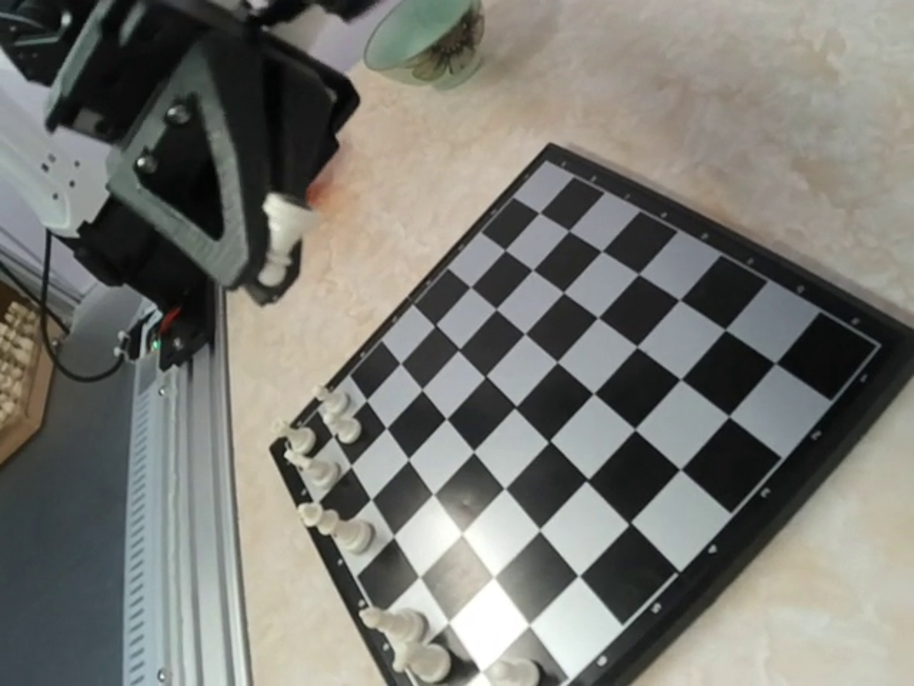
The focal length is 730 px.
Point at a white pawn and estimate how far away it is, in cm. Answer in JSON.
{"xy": [404, 628], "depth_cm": 33.8}
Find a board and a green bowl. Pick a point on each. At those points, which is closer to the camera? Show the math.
Board: at (610, 393), depth ≈ 35.0 cm
Green bowl: at (443, 49), depth ≈ 56.9 cm
Depths: 35.0 < 56.9
Closer to the camera: board
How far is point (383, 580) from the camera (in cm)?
37.3
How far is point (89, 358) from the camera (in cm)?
81.4
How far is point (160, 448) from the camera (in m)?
0.61
